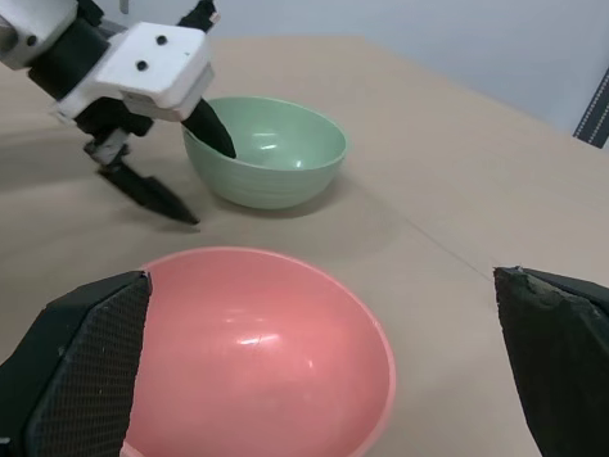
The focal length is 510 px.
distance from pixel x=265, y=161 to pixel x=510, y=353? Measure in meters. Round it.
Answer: 0.36 metres
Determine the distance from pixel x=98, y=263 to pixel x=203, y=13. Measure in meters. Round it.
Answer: 0.17 metres
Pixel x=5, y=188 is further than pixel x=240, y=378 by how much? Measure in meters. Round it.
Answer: 0.10 metres
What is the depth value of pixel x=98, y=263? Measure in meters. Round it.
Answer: 0.31 metres
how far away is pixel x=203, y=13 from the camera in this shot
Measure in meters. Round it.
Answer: 0.31 metres
